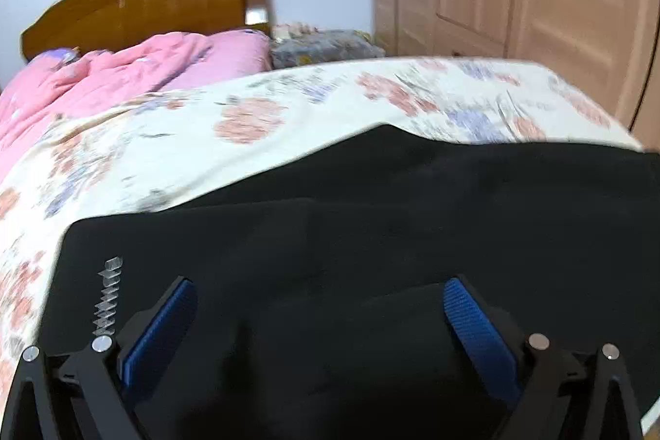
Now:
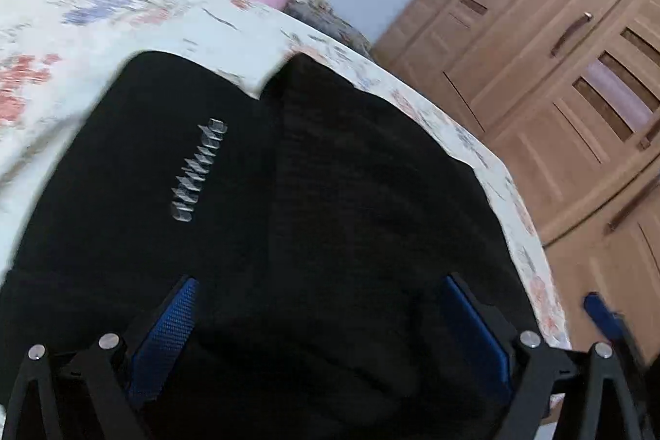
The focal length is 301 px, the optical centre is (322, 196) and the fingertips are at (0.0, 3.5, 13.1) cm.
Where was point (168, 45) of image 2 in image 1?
[111, 194]
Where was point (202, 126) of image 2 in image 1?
[101, 272]
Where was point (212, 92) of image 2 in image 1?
[110, 235]
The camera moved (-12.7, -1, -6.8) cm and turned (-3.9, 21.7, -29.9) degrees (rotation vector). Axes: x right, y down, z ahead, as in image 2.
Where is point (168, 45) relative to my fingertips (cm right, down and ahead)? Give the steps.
Match in image 1: (111, 194)
Lens distortion: too large to triangulate
Depth ≈ 23.7 cm
Right of the camera ≈ -14.9 cm
Down from the camera ≈ -14.7 cm
From the fingertips = (right, down, depth) − fingertips = (-14.9, -14.7, 23.7) − (0.0, 3.5, 13.1) = (-14.9, -18.2, 10.6) cm
Would closing now pinch that exact spot? no
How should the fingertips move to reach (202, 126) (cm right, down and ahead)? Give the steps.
Match in image 1: (101, 272)
Lens distortion: too large to triangulate
Depth ≈ 15.9 cm
Right of the camera ≈ -6.8 cm
Down from the camera ≈ -4.0 cm
From the fingertips = (right, down, depth) − fingertips = (-6.8, -4.0, 15.9) − (0.0, 3.5, 13.1) = (-6.8, -7.5, 2.8) cm
Would closing now pinch that exact spot? no
